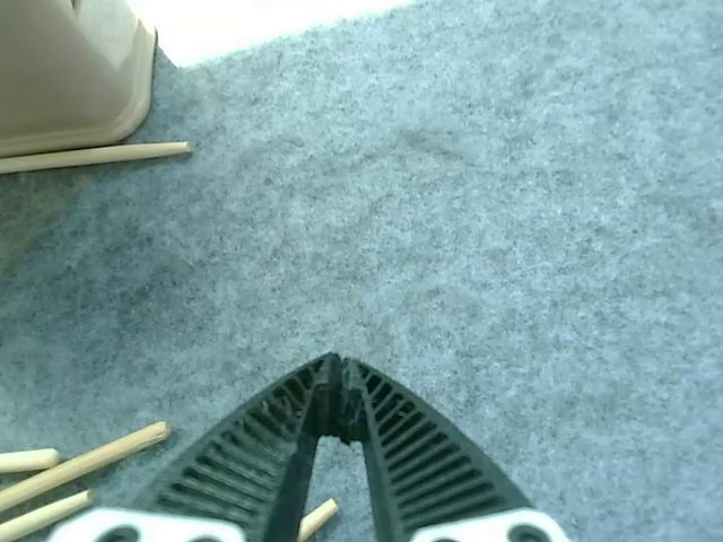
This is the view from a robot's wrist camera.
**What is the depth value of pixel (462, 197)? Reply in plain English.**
Pixel (462, 197) is at a depth of 18.3 cm.

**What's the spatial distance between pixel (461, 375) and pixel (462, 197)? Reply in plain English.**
The distance of pixel (461, 375) from pixel (462, 197) is about 6.4 cm.

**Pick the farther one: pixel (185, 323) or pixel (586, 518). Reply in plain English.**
Seen from the camera, of pixel (185, 323) and pixel (586, 518) the further one is pixel (185, 323).

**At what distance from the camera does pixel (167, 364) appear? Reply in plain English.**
From where the picture was taken, pixel (167, 364) is about 16.7 cm away.

